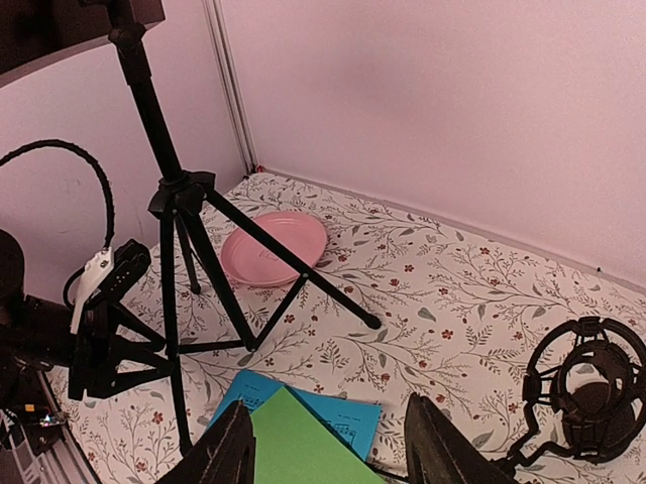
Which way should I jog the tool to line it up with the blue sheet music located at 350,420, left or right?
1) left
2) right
2)
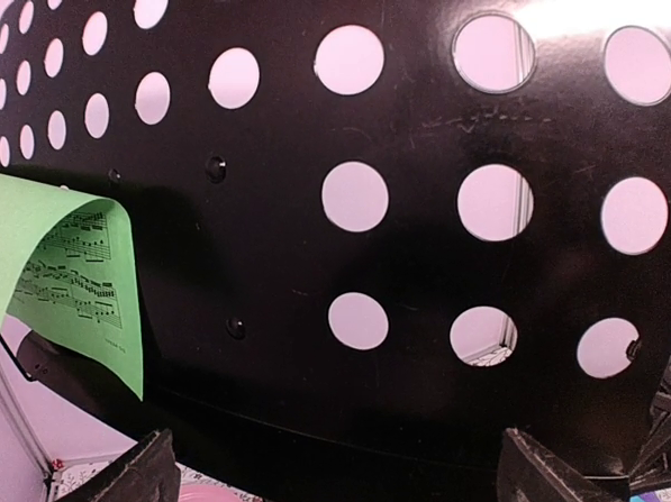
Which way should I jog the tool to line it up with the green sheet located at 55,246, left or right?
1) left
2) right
1)
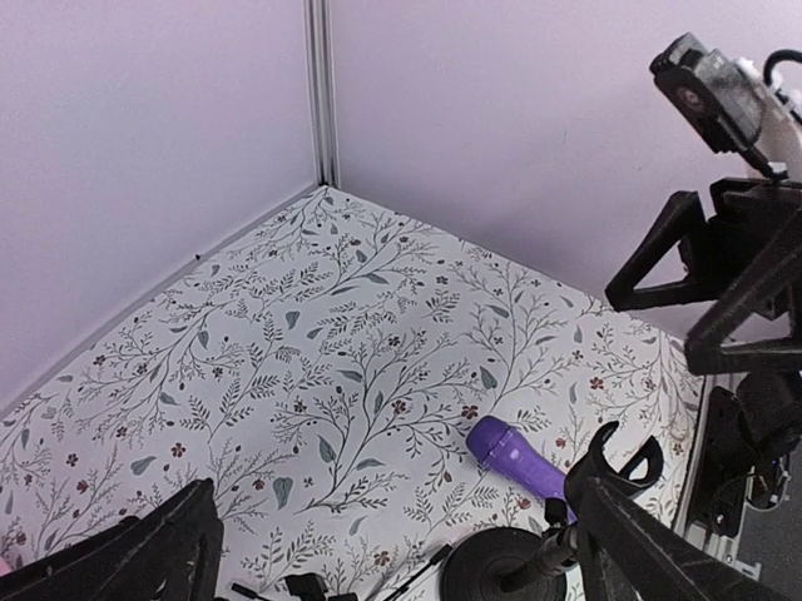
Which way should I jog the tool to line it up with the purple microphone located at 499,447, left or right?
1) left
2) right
2)
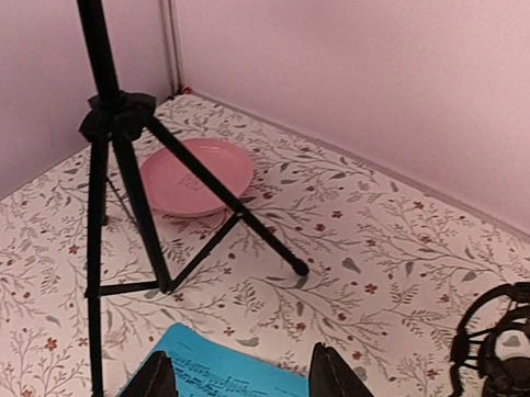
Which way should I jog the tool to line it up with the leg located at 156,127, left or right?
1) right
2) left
2)
